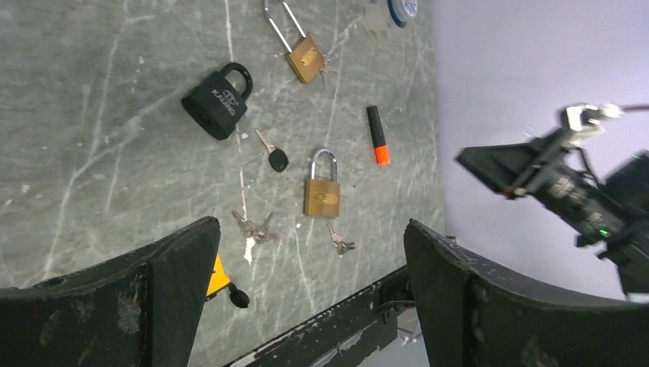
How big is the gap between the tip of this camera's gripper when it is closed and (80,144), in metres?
0.233

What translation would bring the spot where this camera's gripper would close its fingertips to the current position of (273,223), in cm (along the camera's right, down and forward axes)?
(-5.7, 3.1, 27.1)

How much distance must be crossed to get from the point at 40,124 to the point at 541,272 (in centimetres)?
92.2

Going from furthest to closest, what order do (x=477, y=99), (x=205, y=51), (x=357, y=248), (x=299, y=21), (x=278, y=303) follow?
(x=477, y=99) → (x=357, y=248) → (x=299, y=21) → (x=278, y=303) → (x=205, y=51)

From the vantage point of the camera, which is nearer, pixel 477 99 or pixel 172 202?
pixel 172 202

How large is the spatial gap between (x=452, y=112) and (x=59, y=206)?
0.840 m

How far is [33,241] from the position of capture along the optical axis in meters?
0.246

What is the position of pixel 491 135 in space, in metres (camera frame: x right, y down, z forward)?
(0.412, -0.122, 0.805)

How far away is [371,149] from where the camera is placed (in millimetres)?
594

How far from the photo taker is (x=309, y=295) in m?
0.467

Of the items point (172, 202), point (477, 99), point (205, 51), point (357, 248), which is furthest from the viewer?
point (477, 99)

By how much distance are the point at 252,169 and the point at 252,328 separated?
7.46 inches

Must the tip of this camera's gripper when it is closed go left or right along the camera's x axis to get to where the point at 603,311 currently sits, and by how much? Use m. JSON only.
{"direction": "right", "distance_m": 0.043}

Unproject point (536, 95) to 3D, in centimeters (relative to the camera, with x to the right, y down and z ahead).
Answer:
(47.8, -20.4, 73.6)

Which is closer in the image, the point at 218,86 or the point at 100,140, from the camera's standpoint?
the point at 100,140

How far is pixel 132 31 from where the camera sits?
0.301 metres

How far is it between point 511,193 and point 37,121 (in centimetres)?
50.3

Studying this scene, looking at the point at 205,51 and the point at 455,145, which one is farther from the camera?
the point at 455,145

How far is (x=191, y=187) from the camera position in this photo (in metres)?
0.340

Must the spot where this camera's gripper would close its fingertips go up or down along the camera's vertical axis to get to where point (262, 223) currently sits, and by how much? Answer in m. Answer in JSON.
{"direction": "down", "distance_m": 0.029}

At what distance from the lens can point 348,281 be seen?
53.4cm

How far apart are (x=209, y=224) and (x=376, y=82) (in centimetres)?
53.8

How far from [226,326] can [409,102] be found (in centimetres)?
56.2

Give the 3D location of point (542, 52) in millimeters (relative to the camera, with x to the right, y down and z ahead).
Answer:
(482, -294, 721)

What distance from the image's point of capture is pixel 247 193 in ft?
1.287

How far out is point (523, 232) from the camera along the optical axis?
0.780m

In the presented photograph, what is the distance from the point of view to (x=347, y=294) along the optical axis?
52.9 centimetres
